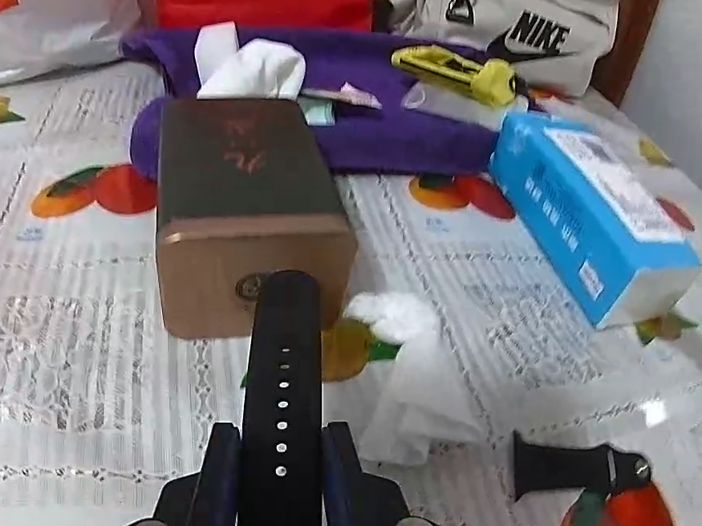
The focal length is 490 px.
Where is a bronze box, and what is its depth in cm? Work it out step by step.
Location: (249, 204)
Edge pixels: (156, 218), (348, 218)
Size in pixels = 348 - 156 = 192 px
Real size ≈ 7.6 cm
Depth = focal length × real size / size in pixels = 490 × 7.6 / 192 = 19.4 cm
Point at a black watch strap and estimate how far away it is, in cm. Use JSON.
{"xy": [283, 364], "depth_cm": 13.8}
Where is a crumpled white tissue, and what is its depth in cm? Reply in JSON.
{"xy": [411, 373], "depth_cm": 20.3}
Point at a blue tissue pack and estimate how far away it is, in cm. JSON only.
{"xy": [592, 213], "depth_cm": 24.2}
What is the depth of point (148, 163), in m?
0.285
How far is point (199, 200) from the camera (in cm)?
19.3
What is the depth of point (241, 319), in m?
0.219
